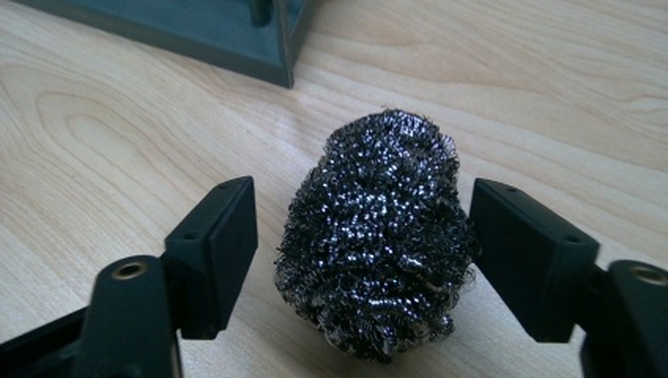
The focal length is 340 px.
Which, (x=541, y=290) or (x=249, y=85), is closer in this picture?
(x=541, y=290)

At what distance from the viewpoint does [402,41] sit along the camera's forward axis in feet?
0.542

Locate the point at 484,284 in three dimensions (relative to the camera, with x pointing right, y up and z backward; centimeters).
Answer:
(5.3, -3.3, -12.0)

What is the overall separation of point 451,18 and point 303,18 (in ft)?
0.253

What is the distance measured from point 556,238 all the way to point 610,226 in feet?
0.281

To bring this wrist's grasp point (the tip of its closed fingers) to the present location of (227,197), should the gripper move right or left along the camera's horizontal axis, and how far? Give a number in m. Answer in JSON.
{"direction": "left", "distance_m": 0.035}

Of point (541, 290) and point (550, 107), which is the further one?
point (550, 107)

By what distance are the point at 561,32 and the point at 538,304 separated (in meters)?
0.156

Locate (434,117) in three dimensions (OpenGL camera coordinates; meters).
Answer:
(0.044, 0.032, -0.148)

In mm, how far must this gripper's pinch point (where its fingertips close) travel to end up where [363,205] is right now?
35

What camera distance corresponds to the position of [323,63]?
6.31 inches

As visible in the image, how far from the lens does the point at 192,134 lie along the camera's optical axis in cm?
14.6

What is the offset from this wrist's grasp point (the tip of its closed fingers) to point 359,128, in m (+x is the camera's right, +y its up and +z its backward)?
(-0.002, 0.025, 0.022)

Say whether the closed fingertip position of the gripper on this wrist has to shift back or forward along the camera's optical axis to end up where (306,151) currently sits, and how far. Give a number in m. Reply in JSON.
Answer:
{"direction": "forward", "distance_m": 0.030}

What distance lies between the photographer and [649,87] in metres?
0.154

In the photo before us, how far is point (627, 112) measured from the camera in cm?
14.9

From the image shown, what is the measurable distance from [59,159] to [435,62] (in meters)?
0.171

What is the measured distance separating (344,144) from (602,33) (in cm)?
16.4

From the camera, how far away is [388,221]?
75mm

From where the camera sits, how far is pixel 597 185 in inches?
5.33

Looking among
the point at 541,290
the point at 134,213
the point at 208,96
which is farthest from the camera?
the point at 208,96

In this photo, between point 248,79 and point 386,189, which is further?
point 248,79

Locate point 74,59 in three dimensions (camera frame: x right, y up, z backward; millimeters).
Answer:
(-125, 64, -164)

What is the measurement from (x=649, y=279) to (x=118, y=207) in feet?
0.523

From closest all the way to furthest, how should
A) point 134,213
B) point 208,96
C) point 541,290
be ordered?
1. point 541,290
2. point 134,213
3. point 208,96

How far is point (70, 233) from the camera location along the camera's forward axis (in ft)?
0.427

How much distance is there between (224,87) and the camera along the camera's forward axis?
0.156 m
